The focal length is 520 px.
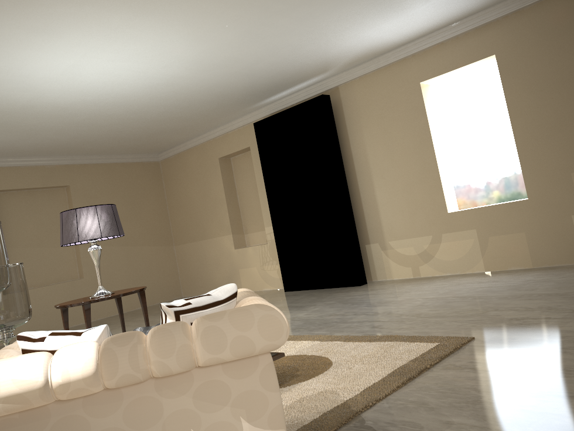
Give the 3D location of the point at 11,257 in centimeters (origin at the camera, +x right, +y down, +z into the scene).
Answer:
(-362, 55, 689)

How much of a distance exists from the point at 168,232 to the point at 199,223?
776mm

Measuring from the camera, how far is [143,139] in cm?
725

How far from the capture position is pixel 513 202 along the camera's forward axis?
4.67m

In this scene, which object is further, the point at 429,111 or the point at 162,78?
the point at 429,111

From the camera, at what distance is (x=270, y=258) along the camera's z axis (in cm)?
694

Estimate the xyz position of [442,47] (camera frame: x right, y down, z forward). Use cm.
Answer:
(151, -163, 495)

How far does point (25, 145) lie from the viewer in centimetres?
639

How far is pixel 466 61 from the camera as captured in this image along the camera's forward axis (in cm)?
481

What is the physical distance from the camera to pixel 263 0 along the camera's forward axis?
3.61 m

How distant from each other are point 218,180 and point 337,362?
5.10 meters

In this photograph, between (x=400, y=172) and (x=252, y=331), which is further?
(x=400, y=172)

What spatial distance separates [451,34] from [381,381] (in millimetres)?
3695

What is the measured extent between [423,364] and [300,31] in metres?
2.98

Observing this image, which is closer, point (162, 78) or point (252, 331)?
point (252, 331)

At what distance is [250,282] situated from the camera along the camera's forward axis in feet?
23.9

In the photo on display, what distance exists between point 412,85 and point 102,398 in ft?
15.1

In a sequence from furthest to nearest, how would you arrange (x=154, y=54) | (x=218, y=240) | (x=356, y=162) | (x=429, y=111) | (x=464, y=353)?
1. (x=218, y=240)
2. (x=356, y=162)
3. (x=429, y=111)
4. (x=154, y=54)
5. (x=464, y=353)

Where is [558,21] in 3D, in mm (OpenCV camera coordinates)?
(2268, -1618, 4226)

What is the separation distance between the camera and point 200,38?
4.08 meters

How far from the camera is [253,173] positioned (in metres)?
7.34

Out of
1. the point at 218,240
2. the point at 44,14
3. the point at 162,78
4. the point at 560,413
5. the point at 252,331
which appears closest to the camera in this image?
the point at 252,331

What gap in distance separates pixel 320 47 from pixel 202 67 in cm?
112
